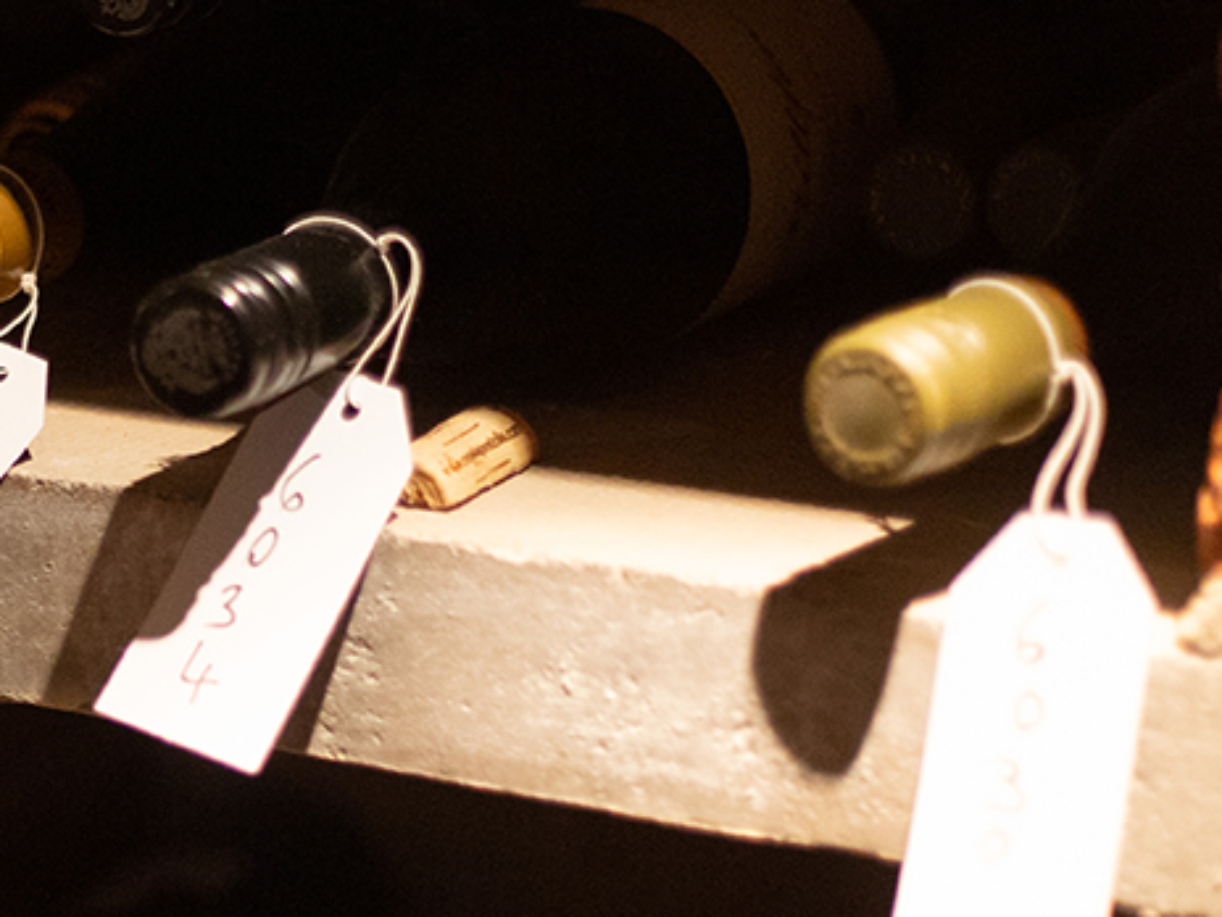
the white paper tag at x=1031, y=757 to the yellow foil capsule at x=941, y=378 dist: 0.07 meters
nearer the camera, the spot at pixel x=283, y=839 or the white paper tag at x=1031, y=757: the white paper tag at x=1031, y=757
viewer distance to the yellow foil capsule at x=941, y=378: 0.71 meters
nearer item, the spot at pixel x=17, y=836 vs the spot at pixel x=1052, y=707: the spot at pixel x=1052, y=707
